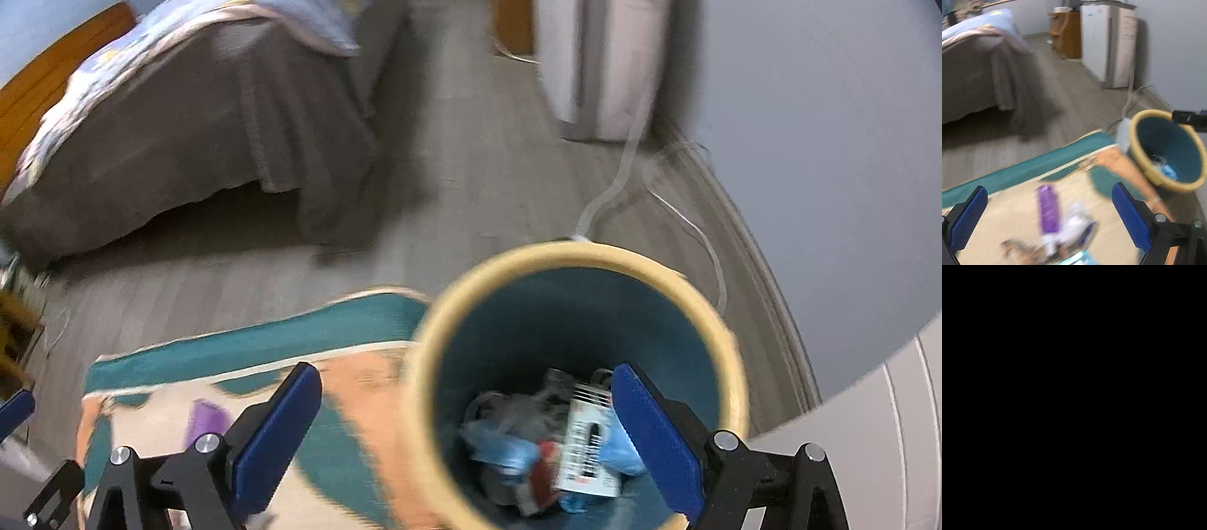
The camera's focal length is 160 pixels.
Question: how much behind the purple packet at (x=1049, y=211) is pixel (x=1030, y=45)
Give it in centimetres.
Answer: 175.1 cm.

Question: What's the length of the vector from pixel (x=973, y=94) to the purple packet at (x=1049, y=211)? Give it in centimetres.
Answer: 58.1 cm.

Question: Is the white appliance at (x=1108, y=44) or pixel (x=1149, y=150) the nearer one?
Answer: Pixel (x=1149, y=150).

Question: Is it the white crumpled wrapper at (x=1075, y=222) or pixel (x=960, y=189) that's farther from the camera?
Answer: Pixel (x=960, y=189).

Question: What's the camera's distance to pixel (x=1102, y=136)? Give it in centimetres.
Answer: 38.3 cm.

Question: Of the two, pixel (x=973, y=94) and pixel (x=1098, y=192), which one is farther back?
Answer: Pixel (x=973, y=94).

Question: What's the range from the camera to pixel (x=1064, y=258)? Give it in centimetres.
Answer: 19.8 cm.

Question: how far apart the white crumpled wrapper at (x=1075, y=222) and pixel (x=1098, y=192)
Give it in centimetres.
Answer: 9.0 cm.

